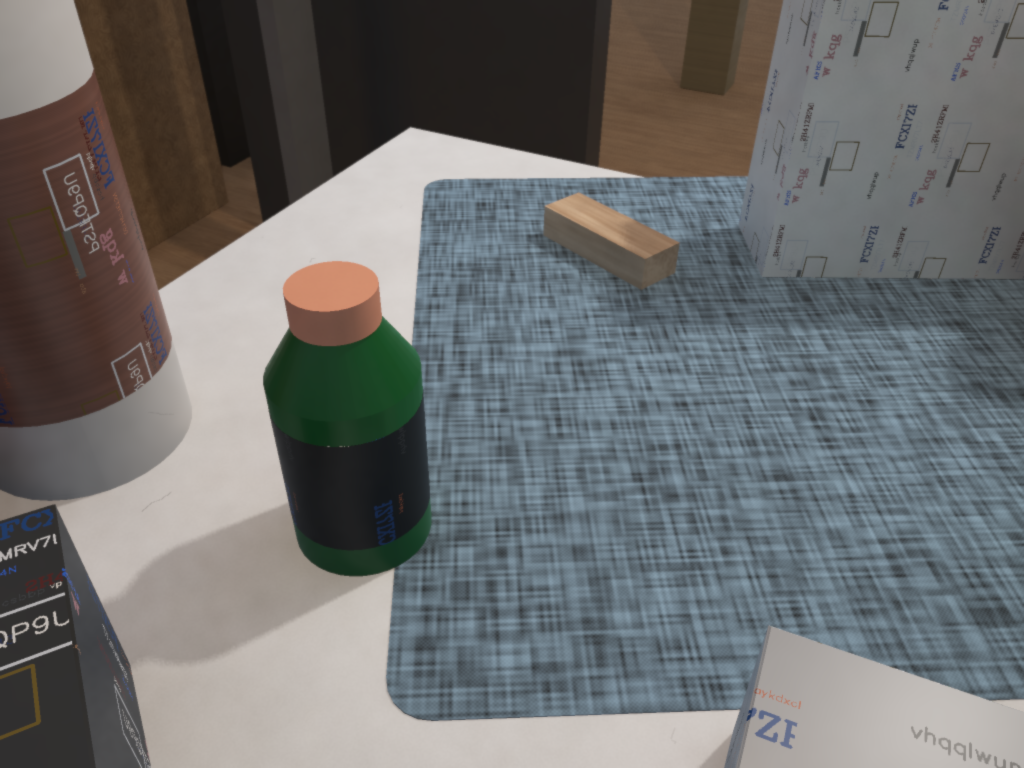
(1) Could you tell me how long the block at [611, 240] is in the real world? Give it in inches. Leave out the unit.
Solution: 3.5
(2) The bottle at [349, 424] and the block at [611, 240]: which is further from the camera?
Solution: block
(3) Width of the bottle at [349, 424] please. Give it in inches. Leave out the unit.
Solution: 2.0
